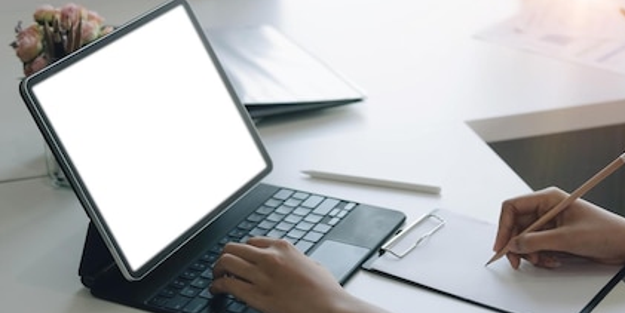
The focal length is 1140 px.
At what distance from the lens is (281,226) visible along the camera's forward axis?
1392mm

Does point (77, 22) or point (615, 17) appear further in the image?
point (615, 17)

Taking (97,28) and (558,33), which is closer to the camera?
(97,28)

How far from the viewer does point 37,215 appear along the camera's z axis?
57.2 inches

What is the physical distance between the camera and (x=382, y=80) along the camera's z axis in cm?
184

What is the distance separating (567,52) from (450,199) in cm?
56

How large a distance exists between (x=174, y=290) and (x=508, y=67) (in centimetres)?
82

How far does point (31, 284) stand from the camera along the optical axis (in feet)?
4.26

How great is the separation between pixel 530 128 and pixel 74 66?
0.73 meters

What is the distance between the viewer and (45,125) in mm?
1219

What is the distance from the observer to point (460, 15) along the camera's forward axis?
2102mm

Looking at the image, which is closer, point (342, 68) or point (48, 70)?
point (48, 70)

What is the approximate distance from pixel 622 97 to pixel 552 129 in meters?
0.13

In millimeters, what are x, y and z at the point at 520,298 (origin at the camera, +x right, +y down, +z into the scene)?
(225, 155, 1227)

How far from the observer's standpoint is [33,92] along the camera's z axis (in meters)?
1.21

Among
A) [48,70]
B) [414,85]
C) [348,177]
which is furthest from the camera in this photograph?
[414,85]

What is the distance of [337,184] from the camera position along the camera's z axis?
152cm

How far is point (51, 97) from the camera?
124 cm

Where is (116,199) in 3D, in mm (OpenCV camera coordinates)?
(-216, 48, 1267)

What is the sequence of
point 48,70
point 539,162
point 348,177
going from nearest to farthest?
point 48,70 → point 348,177 → point 539,162

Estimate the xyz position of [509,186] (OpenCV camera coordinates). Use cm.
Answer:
(26, 4, 148)

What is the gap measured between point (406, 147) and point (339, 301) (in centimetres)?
46

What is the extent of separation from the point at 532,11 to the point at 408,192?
75cm
